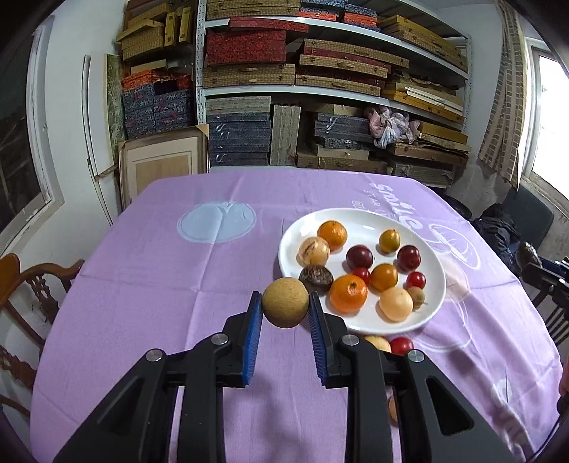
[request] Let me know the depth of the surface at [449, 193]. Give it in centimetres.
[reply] 148.5 centimetres from the camera.
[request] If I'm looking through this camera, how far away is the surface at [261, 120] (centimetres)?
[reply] Estimated at 116.4 centimetres.
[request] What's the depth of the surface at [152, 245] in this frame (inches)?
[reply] 13.8 inches.
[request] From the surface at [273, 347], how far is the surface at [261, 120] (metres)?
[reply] About 1.270 metres, straight-line.
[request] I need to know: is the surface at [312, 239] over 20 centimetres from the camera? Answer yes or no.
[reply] yes
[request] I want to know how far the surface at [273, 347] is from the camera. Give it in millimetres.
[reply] It's about 223 millimetres away.
